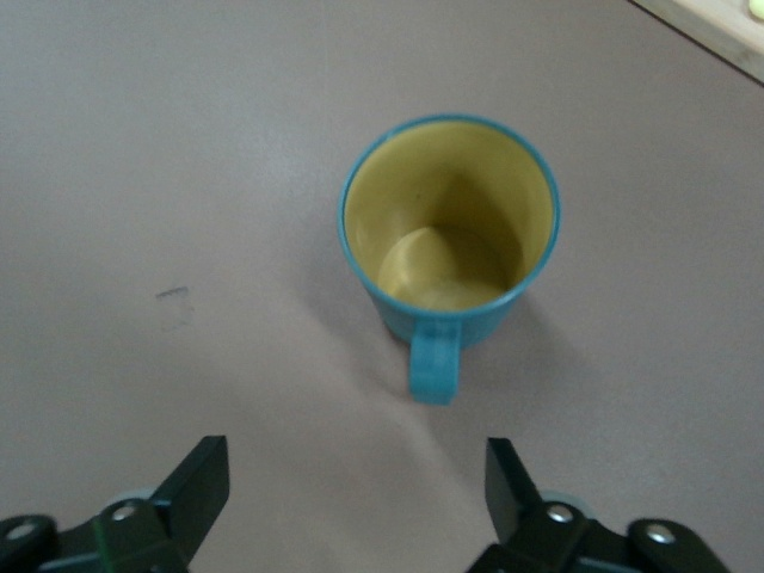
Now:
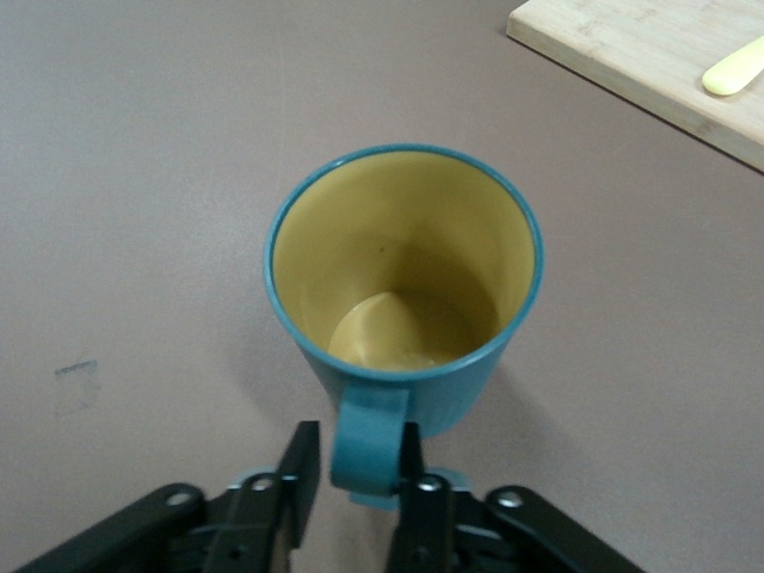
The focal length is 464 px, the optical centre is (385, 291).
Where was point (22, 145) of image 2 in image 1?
[88, 86]
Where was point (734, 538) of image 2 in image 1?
[700, 429]
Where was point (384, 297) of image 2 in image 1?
[425, 232]
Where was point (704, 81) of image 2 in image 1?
[751, 4]
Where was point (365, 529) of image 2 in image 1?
[411, 418]
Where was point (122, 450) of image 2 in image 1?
[218, 358]
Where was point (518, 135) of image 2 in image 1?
[553, 68]
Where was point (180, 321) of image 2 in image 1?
[251, 253]
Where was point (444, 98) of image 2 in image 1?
[481, 27]
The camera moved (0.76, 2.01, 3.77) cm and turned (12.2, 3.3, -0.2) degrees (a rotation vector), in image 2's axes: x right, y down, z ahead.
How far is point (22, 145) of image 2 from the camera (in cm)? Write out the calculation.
Match in image 1: (88, 86)
Lens distortion: small
Corrected for the turn = (88, 86) rotated by (-12.2, -3.3, 0.2) degrees = (72, 189)
Shift in x = 72 − 22 = 50 px
Pixels from centre = 72 − 385 = -313 px
Depth = (focal length × move right − pixels from centre × move ahead) ÷ shift = (464 × 0.76 − (-313) × 3.77) ÷ 50 = (352.64 − (-1180.01)) ÷ 50 = 1532.65 ÷ 50 = 30.7 cm
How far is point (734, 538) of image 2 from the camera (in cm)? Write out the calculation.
Match in image 1: (700, 429)
Lens distortion: small
Corrected for the turn = (700, 429) rotated by (-12.2, -3.3, 0.2) degrees = (688, 539)
Shift in x = 688 − 734 = -46 px
Pixels from centre = 688 − 385 = 303 px
Depth = (focal length × move right − pixels from centre × move ahead) ÷ shift = (464 × 0.76 − 303 × 3.77) ÷ (-46) = (352.64 − 1142.31) ÷ (-46) = -789.67 ÷ (-46) = 17.2 cm
